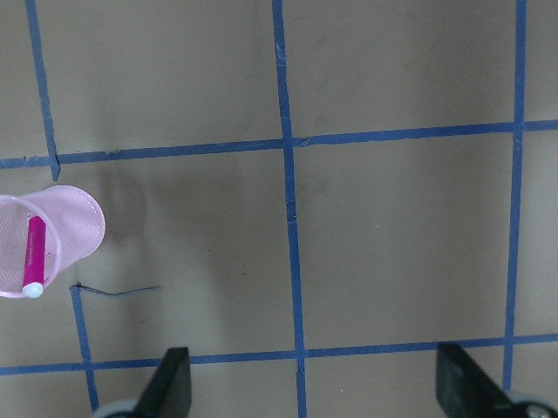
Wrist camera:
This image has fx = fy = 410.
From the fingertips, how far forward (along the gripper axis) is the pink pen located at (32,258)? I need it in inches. 7.5 inches in the pointing direction.
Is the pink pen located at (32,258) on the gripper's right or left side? Confirmed: left.
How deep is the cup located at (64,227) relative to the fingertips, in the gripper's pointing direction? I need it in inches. The cup located at (64,227) is 7.8 inches ahead.
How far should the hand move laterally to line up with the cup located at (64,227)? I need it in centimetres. Maybe 20.2 centimetres left.
